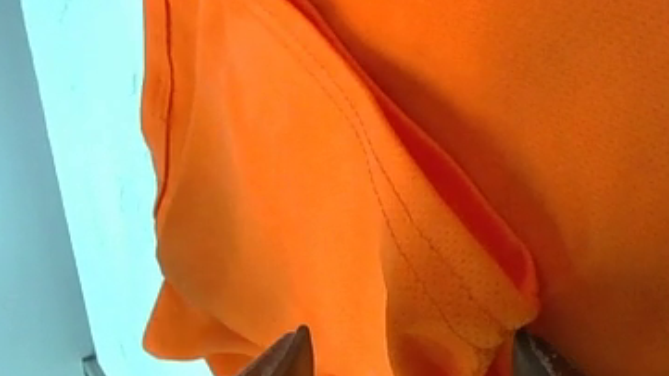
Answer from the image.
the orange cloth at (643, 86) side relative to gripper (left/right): Right.
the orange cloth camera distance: 0.111 m.
